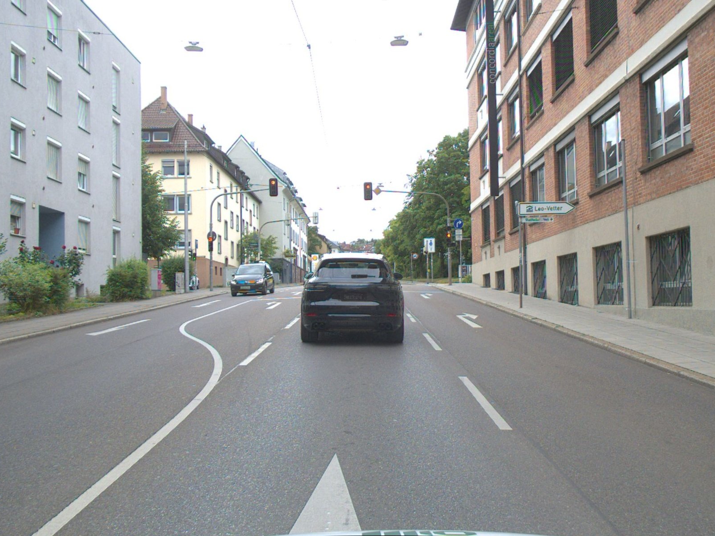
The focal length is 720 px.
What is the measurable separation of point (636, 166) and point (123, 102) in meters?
29.8

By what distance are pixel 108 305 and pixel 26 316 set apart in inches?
277

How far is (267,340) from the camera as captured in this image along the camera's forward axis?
568 inches

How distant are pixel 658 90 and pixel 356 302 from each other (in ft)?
31.1

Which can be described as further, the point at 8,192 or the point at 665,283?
the point at 8,192

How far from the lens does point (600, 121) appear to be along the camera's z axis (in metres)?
20.3

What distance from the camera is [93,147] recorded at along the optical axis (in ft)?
114

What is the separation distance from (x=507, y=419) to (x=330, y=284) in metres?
6.33

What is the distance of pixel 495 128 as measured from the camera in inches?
1312

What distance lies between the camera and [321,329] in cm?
1310

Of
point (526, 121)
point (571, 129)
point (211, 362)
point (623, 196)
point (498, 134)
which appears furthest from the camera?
point (498, 134)

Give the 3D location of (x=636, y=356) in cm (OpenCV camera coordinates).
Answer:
(456, 138, 1166)

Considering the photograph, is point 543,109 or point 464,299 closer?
point 543,109

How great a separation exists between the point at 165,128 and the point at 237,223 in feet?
51.0

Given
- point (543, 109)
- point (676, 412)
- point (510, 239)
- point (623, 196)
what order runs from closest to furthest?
point (676, 412), point (623, 196), point (543, 109), point (510, 239)

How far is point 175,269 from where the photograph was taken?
41899 millimetres

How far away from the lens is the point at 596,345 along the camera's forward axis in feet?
44.4

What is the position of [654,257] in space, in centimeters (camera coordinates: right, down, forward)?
(695, -24, 1669)

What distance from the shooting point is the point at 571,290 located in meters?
24.0

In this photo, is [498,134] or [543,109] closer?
[543,109]

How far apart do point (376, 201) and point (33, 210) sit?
2074 cm

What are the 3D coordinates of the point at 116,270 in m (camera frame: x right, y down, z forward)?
(-10.41, 0.09, 31.61)

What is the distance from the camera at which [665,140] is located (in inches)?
636
